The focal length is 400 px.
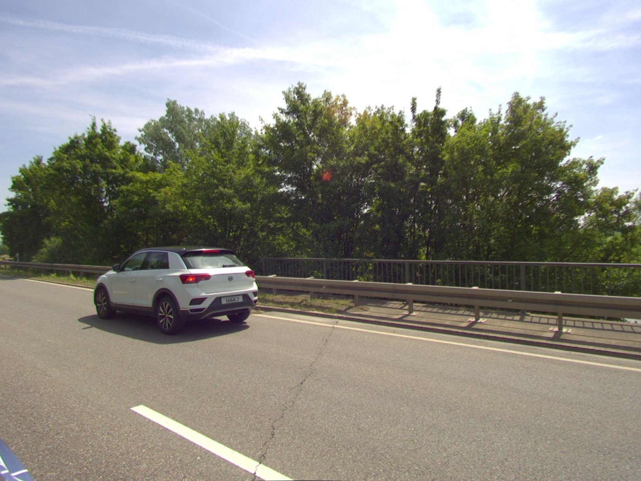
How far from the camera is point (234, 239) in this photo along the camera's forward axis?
18846mm

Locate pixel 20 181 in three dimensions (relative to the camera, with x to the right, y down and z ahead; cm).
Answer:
(-2527, -484, 3255)

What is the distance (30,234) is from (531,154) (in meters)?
37.8

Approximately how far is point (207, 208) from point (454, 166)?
1367 centimetres

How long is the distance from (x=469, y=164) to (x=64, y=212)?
2846 centimetres

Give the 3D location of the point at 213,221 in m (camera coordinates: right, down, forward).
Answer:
(-5.04, -0.84, 18.55)

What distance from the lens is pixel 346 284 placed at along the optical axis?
348 inches

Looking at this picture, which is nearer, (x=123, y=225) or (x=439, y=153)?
(x=439, y=153)

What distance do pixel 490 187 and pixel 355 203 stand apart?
572 centimetres

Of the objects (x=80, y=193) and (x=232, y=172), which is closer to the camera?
(x=232, y=172)

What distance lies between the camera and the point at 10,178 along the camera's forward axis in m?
34.2

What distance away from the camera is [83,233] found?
84.6 feet

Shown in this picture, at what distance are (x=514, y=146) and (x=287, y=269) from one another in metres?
7.23

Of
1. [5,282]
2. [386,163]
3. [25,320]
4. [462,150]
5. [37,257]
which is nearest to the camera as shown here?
[25,320]

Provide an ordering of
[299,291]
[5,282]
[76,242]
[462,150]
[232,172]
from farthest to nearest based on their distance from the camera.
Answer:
[76,242] > [5,282] > [232,172] > [462,150] > [299,291]

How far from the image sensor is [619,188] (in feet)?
37.2

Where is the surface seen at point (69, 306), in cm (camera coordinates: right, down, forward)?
(-694, 177, 1074)

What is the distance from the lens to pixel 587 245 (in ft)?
33.5

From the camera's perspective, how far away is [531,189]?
1107 cm

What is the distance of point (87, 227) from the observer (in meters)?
25.4

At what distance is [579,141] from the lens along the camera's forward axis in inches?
407

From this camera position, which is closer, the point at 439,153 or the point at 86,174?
the point at 439,153

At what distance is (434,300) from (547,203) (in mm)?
5293
